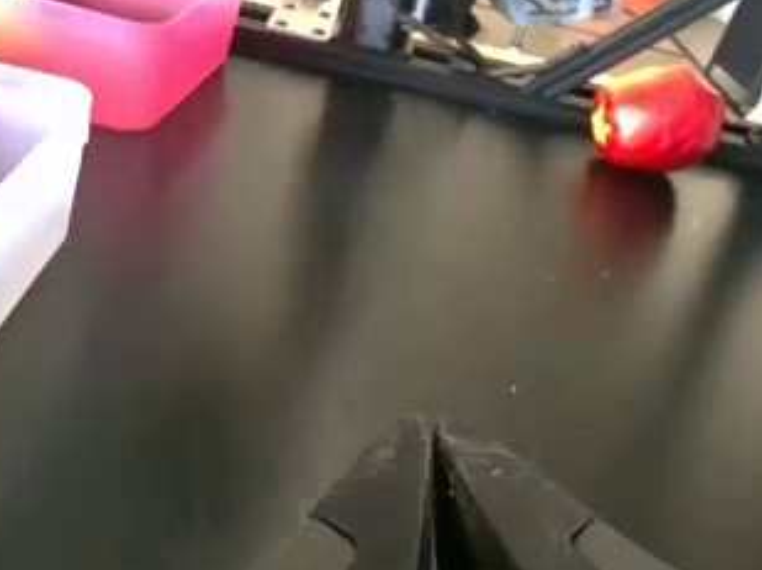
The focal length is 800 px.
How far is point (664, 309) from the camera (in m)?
0.431
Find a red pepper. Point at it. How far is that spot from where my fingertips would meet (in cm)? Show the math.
Where the fingertips would meet: pixel (436, 457), depth: about 11.0 cm
Red pepper: pixel (657, 117), depth: about 55.3 cm
Forward = object depth - fingertip depth = 55.3 - 11.0 = 44.3 cm
Right of the fingertips: about 19.4 cm
Down from the fingertips: about -15.8 cm
Total distance = sqrt(forward^2 + right^2 + down^2) = sqrt(44.3^2 + 19.4^2 + (-15.8)^2) = 50.9 cm
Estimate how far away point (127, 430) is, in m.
0.281
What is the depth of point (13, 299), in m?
0.314
